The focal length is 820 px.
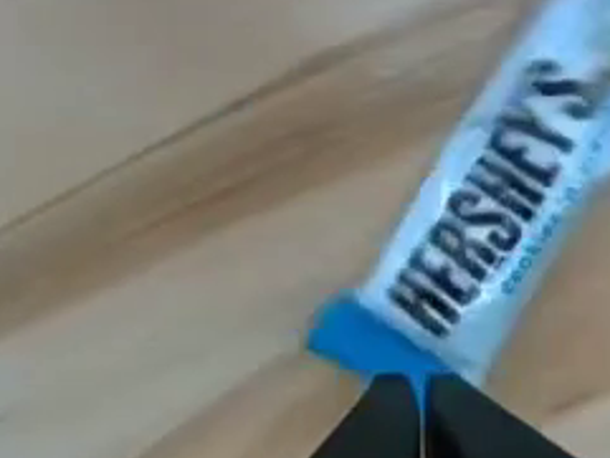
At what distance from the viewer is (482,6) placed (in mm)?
143

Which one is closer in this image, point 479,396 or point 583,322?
point 479,396

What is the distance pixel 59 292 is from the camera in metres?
0.148

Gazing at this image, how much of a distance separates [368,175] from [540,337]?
4.8cm

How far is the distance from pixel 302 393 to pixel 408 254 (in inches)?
1.33

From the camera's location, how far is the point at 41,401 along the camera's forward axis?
0.152 m

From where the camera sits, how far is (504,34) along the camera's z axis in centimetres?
14.5

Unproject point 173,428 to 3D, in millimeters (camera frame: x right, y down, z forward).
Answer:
(-25, 38, 156)

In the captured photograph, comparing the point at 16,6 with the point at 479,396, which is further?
the point at 16,6

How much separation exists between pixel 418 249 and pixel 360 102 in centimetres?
2.9

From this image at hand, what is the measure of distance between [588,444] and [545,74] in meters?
0.076

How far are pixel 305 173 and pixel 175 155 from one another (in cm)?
2.3

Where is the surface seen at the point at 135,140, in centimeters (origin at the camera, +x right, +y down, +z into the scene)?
(-2.9, -1.5, 14.3)

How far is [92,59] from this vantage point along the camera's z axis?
140 millimetres

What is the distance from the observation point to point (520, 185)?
147 millimetres

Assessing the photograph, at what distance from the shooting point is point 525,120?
0.145 metres

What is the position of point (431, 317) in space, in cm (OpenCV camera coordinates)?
(2.4, 1.7, 15.2)

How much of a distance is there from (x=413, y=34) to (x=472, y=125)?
19mm

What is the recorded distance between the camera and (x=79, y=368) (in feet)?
0.497

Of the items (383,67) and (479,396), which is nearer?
(479,396)

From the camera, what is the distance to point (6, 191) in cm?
14.3

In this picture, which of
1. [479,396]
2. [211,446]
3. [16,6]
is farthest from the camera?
[211,446]

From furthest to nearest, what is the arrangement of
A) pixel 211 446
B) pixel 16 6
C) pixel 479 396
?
pixel 211 446 → pixel 16 6 → pixel 479 396
